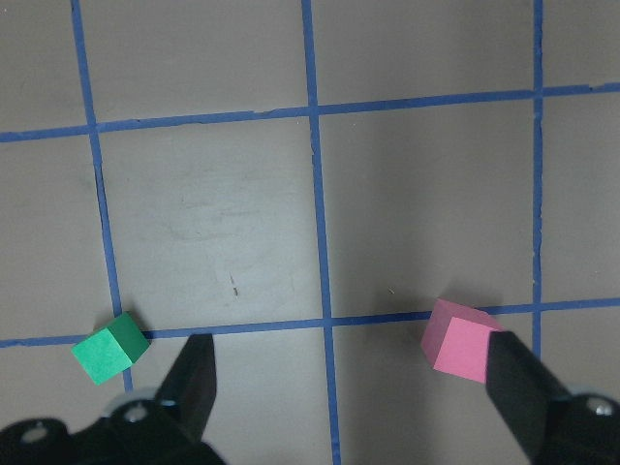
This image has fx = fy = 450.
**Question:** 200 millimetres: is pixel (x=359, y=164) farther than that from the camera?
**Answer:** yep

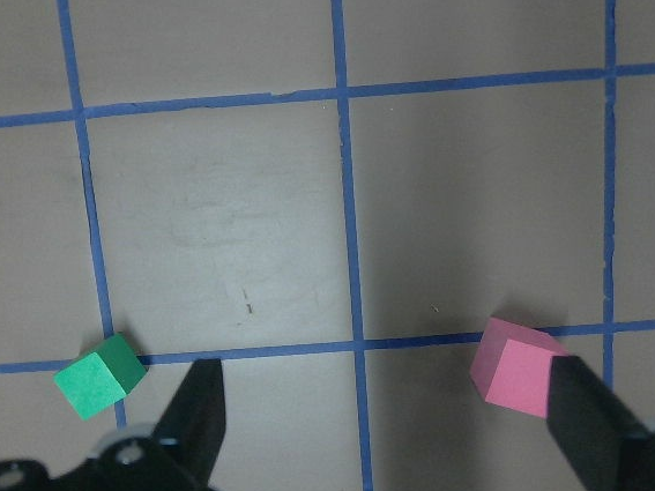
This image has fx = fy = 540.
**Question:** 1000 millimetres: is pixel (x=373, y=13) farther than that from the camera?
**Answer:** nope

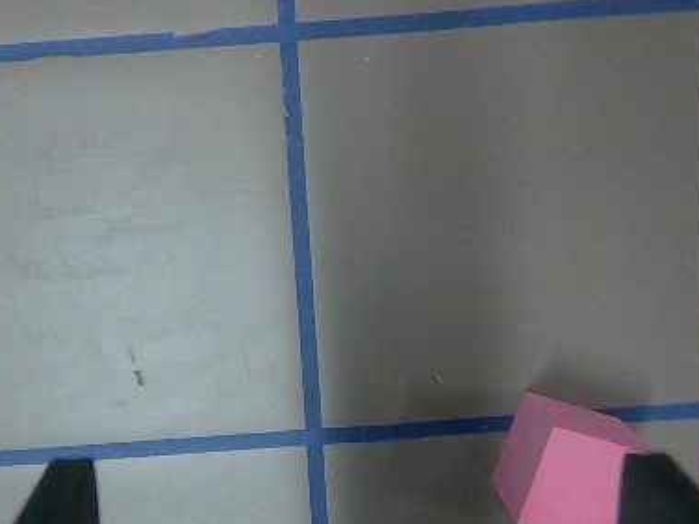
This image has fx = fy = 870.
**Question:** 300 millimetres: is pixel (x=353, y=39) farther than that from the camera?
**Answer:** yep

